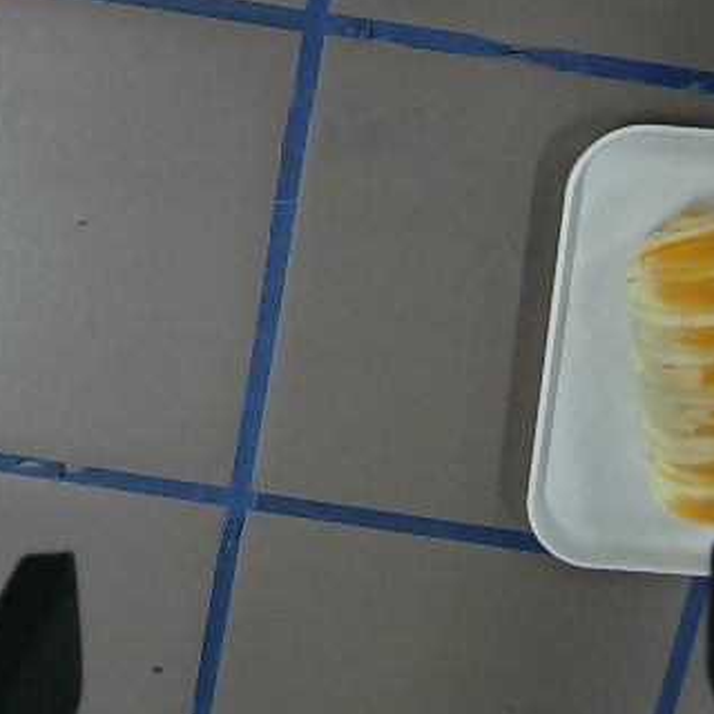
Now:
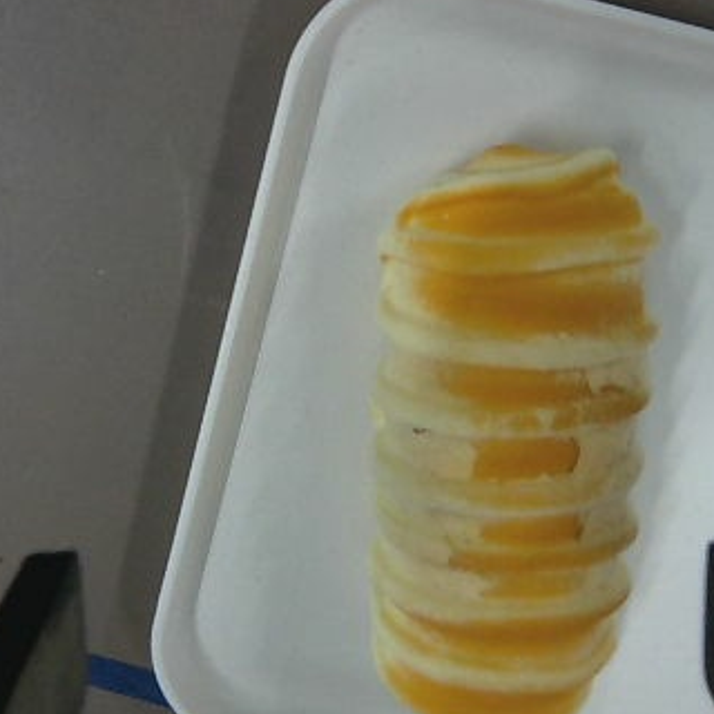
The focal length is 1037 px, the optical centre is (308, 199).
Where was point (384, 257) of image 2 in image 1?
[631, 279]
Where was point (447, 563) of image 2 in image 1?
[694, 433]
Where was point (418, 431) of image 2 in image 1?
[667, 367]
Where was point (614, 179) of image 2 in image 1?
out of view
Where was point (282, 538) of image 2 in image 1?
[588, 443]
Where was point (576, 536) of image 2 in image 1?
out of view
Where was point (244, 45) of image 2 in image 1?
[535, 179]
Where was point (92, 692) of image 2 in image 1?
[488, 549]
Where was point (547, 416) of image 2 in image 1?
out of view
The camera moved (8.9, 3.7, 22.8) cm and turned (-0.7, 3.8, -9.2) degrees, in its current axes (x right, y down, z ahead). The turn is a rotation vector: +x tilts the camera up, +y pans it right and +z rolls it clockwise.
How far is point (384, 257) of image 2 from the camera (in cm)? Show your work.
Match in image 1: (631, 279)
Lens distortion: small
Without the rotation = (631, 279) rotated by (0.7, -3.8, 9.2) degrees = (541, 309)
Disparity in x = 541 - 384 = 157 px
Pixels from centre = 541 - 308 = 233 px
Depth = (focal length × move right - pixels from centre × move ahead) / disparity = (1037 × 8.9 - 233 × 22.8) / 157 = (9229.3 - 5312.4) / 157 = 3916.9 / 157 = 24.9 cm
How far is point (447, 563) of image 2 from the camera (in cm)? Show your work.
Match in image 1: (694, 433)
Lens distortion: small
Without the rotation = (694, 433) rotated by (0.7, -3.8, 9.2) degrees = (577, 467)
Disparity in x = 577 - 447 = 130 px
Pixels from centre = 577 - 308 = 269 px
Depth = (focal length × move right - pixels from centre × move ahead) / disparity = (1037 × 8.9 - 269 × 22.8) / 130 = (9229.3 - 6133.2) / 130 = 3096.1 / 130 = 23.8 cm
